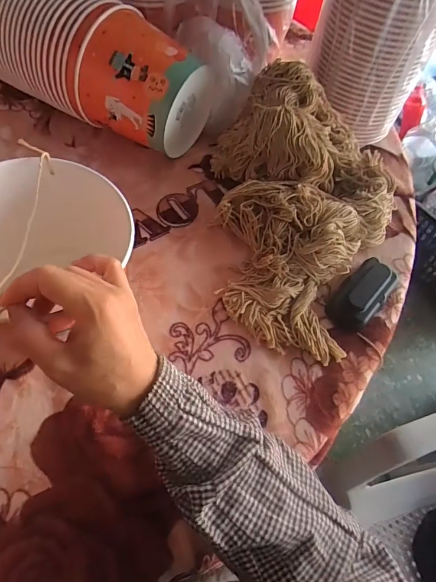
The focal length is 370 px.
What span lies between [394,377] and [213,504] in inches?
45.07

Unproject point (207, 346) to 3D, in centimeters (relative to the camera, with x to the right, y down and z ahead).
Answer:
(-1.1, 6.2, 41.3)

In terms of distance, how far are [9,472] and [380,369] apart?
3.912 feet

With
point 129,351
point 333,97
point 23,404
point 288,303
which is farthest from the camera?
point 333,97

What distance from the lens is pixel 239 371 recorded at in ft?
1.31

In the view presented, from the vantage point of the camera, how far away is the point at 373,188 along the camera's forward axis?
1.609 feet

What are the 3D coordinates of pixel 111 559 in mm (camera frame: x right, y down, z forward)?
(-87, 219, 304)

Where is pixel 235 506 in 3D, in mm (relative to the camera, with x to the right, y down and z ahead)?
(13, 158, 274)

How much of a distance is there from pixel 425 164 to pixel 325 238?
54.56 inches

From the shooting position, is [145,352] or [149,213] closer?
[145,352]

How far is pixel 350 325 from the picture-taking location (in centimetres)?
43.1

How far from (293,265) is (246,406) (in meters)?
0.17

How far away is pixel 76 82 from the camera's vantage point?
492 mm

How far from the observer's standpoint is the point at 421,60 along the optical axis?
52.1 cm

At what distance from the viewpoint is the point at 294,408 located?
1.260 feet

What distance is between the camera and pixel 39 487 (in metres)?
0.33

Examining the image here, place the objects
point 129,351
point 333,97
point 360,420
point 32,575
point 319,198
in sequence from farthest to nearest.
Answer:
point 360,420, point 333,97, point 319,198, point 32,575, point 129,351

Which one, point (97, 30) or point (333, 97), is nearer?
point (97, 30)

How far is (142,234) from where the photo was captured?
1.605ft

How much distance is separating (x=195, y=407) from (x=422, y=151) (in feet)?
5.41

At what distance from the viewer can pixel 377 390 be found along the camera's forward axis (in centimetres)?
121.4

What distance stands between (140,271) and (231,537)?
0.30 m

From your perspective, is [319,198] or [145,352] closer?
[145,352]
